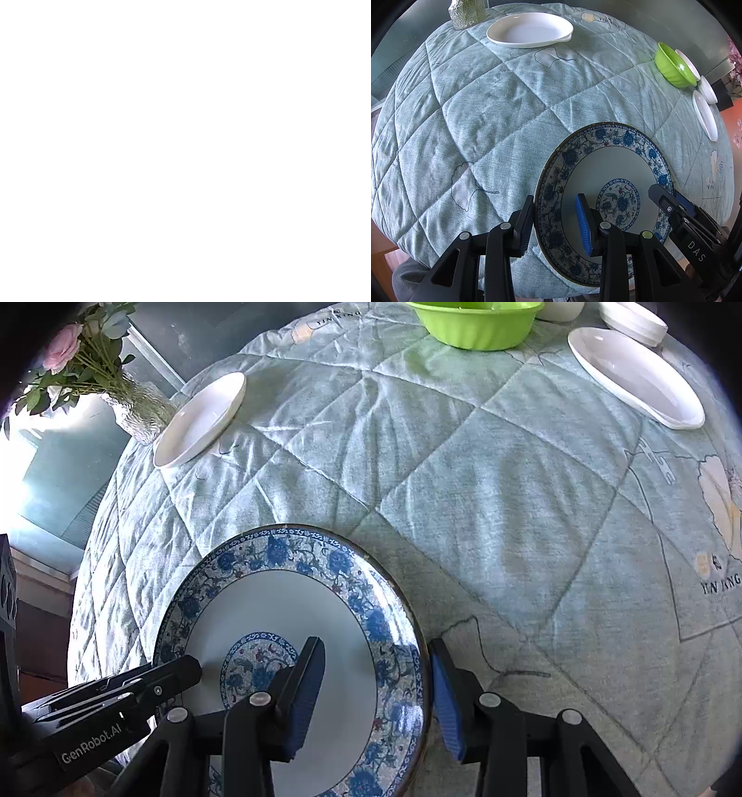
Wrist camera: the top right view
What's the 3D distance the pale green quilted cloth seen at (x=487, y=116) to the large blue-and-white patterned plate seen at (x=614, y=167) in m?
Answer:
Best guess: 0.149 meters.
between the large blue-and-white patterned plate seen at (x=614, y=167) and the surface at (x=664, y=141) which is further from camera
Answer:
The surface at (x=664, y=141) is the farther one.
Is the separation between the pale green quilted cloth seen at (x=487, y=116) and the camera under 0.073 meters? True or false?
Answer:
false
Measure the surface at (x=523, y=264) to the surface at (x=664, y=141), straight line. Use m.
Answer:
About 0.244 meters apart.
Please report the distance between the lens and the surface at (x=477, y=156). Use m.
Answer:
It's about 0.129 meters away.
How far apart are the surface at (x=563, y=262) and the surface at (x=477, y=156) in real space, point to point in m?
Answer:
0.132 meters or so.
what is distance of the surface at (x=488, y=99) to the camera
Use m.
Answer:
The surface at (x=488, y=99) sits about 0.141 meters away.
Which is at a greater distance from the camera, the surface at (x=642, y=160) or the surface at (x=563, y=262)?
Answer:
The farther one is the surface at (x=642, y=160).
